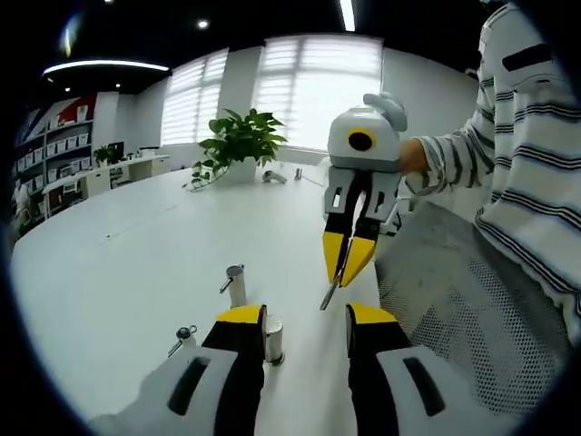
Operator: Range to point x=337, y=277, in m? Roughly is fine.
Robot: About 0.16 m
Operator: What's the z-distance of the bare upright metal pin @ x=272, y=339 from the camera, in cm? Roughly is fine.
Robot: About 14 cm
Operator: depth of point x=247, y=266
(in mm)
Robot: About 307 mm
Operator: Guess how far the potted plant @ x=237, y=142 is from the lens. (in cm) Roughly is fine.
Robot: About 76 cm
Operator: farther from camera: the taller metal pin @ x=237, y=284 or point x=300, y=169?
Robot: Point x=300, y=169
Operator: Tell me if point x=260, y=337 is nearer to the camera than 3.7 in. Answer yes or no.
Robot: Yes
